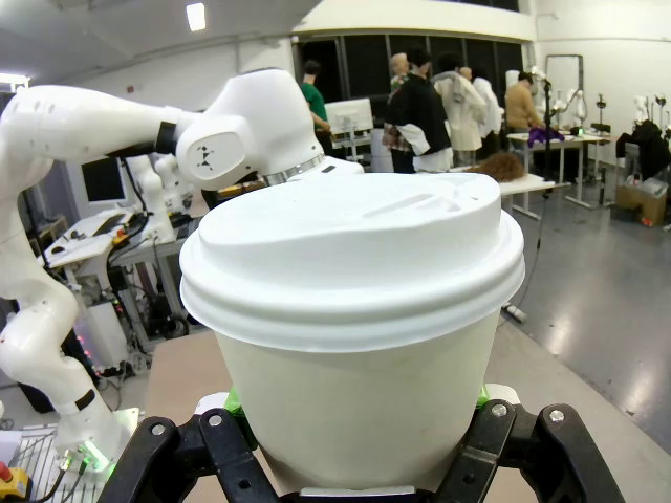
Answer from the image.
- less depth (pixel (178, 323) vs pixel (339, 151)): pixel (178, 323)
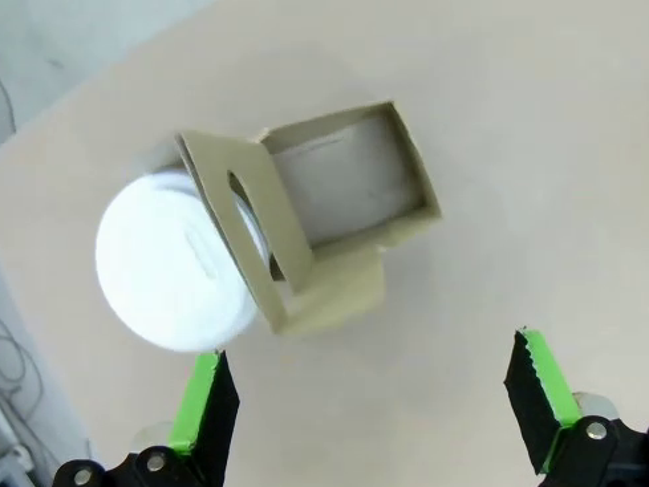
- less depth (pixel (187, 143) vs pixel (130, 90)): pixel (187, 143)
